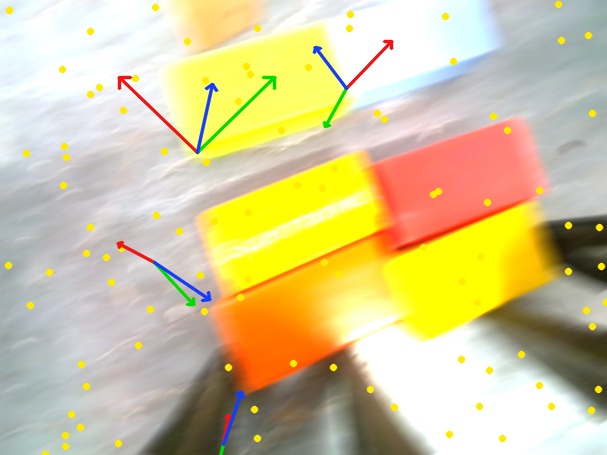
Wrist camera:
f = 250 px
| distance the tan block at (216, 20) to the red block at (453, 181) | 4.1 inches |
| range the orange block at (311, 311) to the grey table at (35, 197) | 4.3 inches |
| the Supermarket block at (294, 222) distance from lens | 3.5 inches |
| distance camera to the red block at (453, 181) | 3.9 inches |
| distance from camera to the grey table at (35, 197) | 3.5 inches |
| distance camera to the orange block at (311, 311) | 3.4 inches |
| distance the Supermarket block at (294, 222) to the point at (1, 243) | 4.3 inches |
